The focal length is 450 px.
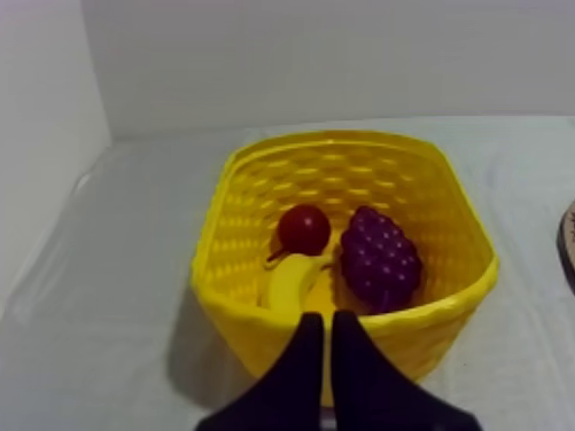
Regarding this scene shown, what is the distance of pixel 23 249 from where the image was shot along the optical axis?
0.460m

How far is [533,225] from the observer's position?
41.5 cm

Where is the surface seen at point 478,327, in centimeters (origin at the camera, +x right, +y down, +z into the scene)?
(15.4, 9.1, 32.9)

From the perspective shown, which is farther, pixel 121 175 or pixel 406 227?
pixel 121 175

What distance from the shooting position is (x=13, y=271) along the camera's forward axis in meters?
0.436

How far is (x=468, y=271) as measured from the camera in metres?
0.272

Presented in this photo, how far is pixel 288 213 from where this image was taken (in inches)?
16.53

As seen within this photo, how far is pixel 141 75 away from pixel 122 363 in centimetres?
46.4

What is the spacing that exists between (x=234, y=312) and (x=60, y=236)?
37.8 cm

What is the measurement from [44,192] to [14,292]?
0.465ft

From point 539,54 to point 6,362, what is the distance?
81.7cm

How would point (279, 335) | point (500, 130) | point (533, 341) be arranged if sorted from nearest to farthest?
point (279, 335)
point (533, 341)
point (500, 130)

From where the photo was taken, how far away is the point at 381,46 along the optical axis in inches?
23.89

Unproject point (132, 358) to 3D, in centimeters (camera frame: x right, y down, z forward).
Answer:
(-13.4, 12.1, 35.0)

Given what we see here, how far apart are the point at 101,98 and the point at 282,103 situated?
29.9 centimetres

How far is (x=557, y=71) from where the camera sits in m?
0.598

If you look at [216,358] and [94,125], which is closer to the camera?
[216,358]

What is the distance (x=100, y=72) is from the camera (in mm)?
640

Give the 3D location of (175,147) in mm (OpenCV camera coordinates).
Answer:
(-175, -106, 670)

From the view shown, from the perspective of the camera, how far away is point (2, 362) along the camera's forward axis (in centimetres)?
35.3

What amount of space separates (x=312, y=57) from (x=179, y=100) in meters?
0.216

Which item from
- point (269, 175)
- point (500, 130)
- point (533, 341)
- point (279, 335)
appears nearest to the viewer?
point (279, 335)

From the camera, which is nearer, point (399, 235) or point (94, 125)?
point (399, 235)
